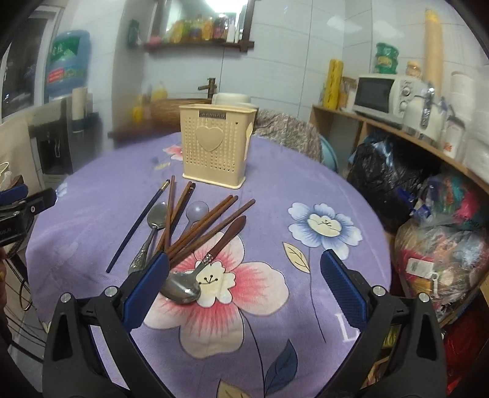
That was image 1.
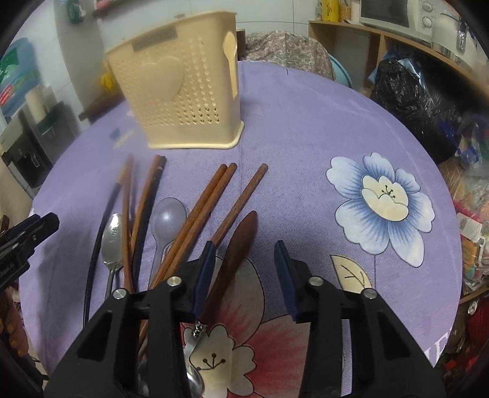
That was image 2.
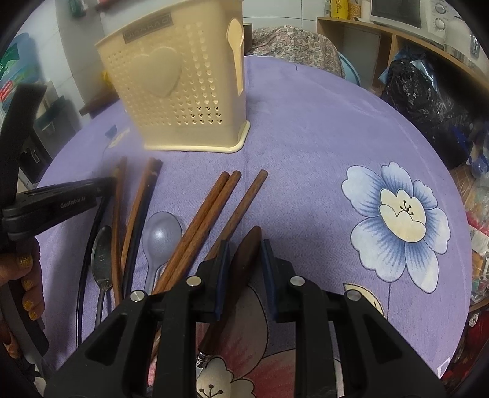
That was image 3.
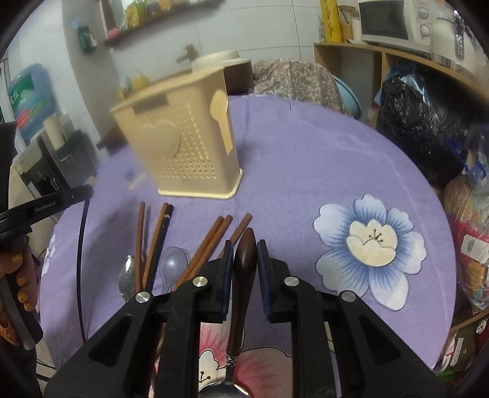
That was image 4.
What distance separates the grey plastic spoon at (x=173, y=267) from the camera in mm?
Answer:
175 mm
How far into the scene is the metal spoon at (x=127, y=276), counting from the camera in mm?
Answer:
180 mm
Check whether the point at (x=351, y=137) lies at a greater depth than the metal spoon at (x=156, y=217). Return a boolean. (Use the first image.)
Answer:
True
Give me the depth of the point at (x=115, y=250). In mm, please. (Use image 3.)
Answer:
123 mm
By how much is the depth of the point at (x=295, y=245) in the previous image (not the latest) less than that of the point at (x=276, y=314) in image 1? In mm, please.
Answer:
38 mm
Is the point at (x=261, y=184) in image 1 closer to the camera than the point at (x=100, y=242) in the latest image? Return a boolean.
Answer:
False
